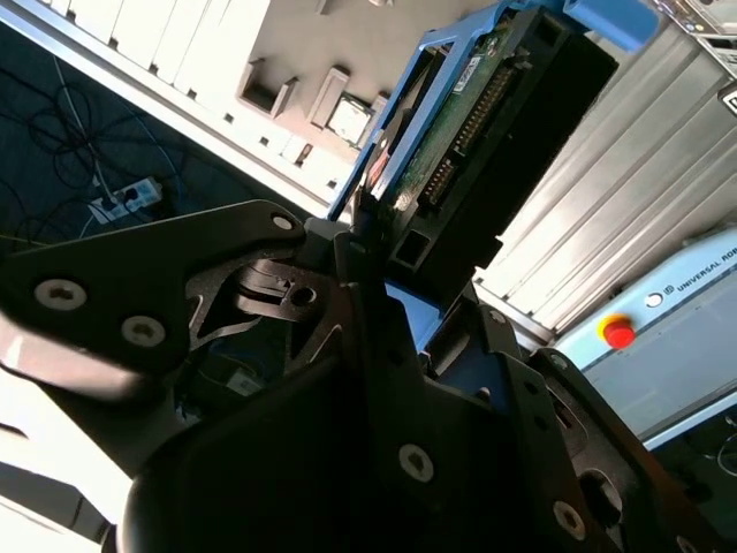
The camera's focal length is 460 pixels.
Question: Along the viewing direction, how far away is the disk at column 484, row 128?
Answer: 11.6cm

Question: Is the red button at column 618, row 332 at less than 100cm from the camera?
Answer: Yes

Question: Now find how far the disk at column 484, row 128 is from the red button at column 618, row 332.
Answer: 44.6cm

